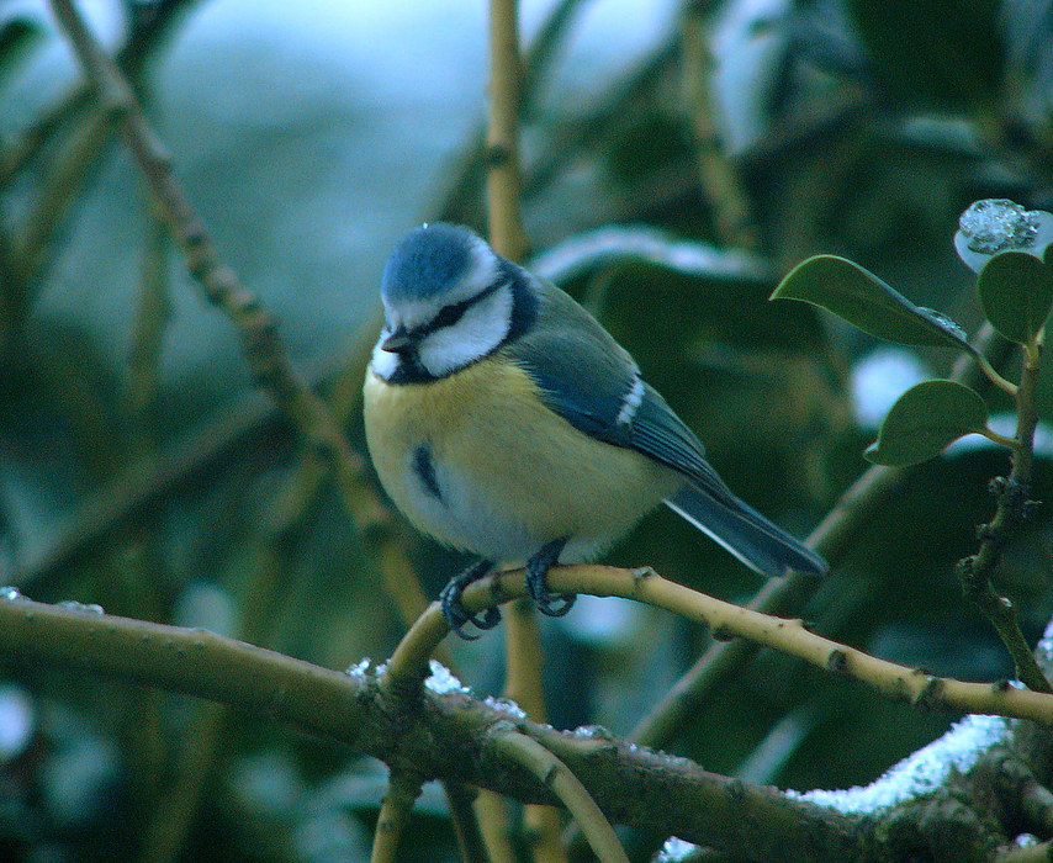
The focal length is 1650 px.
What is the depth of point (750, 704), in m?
0.365
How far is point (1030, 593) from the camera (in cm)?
33.6
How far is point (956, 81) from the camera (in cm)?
38.5
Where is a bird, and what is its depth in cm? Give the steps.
Location: (529, 425)
Opposite edges: (381, 300), (821, 573)
Span in pixels = sqrt((821 - 381)^2 + (573 - 300)^2) = 518 px
True span ≈ 10.3 cm
Depth = focal length * true span / span in pixels = 1650 * 10.3 / 518 = 32.8 cm
